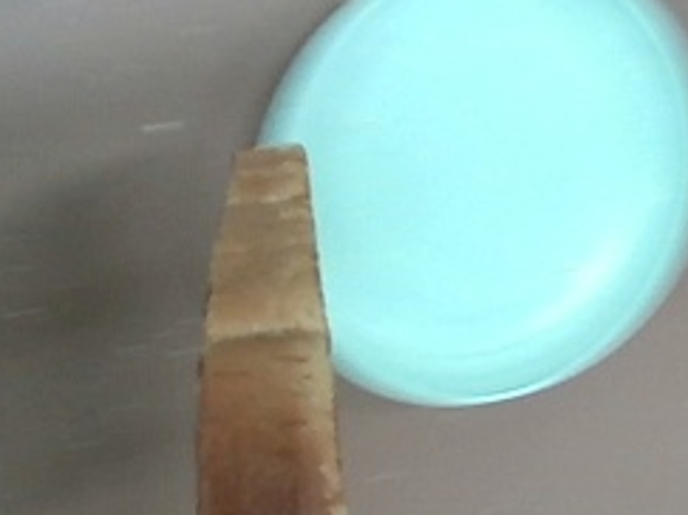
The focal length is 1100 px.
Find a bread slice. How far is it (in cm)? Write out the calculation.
Pixel: (270, 482)
Edge pixels: (199, 428), (335, 428)
Size in pixels = 335 − 199 = 136 px
Physical size ≈ 1.9 cm
Depth = focal length × physical size / size in pixels = 1100 × 1.9 / 136 = 15.4 cm
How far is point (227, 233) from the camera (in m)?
0.193
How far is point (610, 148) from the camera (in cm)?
49.2
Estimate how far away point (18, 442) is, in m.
0.467
